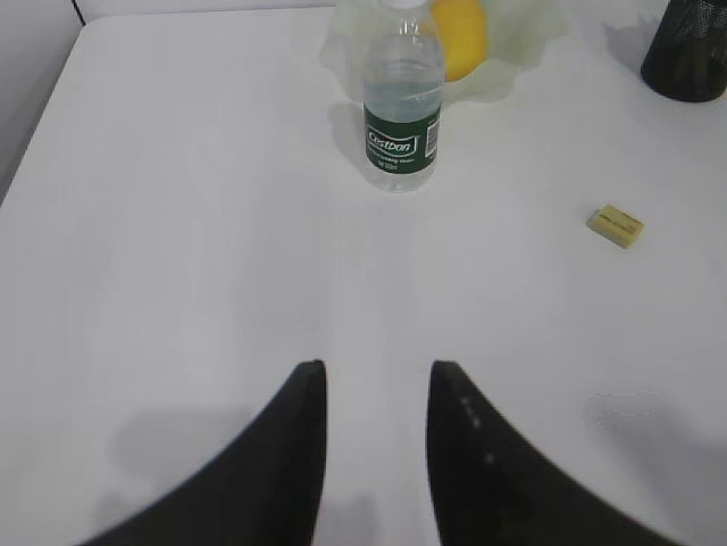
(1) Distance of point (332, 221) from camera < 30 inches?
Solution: Yes
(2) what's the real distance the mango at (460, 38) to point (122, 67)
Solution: 14 inches
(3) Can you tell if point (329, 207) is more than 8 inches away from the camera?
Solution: Yes
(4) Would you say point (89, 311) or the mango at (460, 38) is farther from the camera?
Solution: The mango at (460, 38)
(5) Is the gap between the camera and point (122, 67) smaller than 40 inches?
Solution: Yes
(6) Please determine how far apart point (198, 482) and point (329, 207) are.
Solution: 15 inches
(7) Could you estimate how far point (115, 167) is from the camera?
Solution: 19 inches
